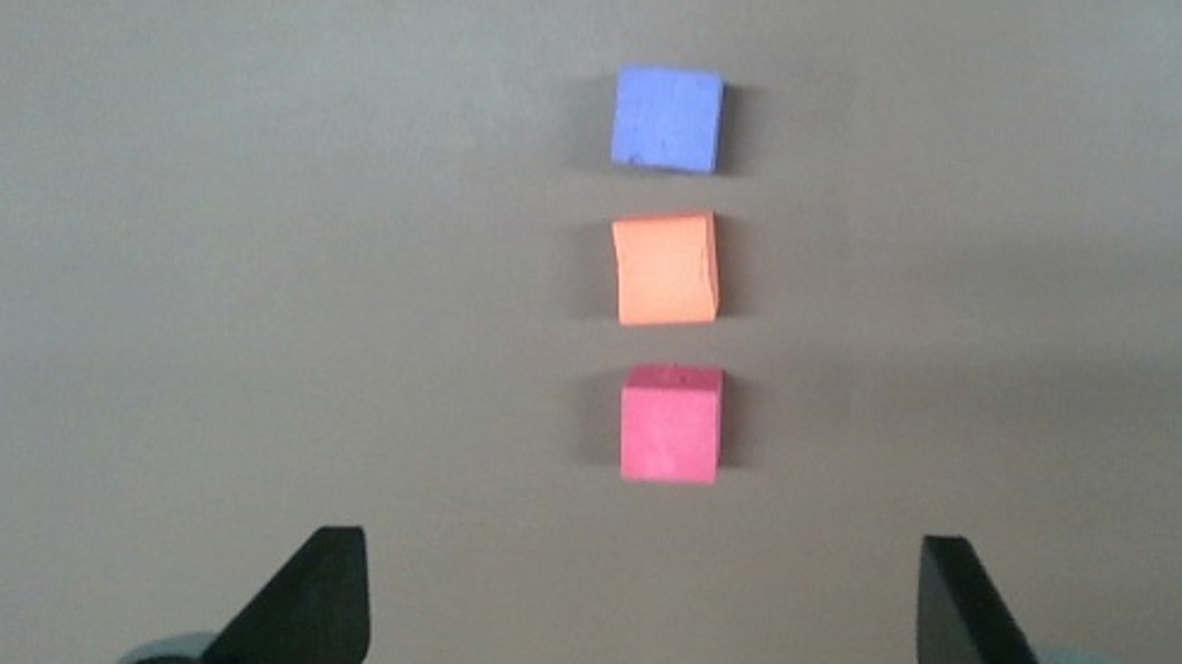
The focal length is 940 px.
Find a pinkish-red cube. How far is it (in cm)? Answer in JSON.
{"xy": [675, 423], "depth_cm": 58.4}
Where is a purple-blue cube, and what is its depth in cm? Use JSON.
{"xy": [665, 119], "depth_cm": 56.6}
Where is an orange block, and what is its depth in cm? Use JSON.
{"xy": [665, 269], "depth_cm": 57.4}
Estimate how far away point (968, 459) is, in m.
0.635
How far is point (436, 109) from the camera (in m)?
0.634
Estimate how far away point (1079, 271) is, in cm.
61.9
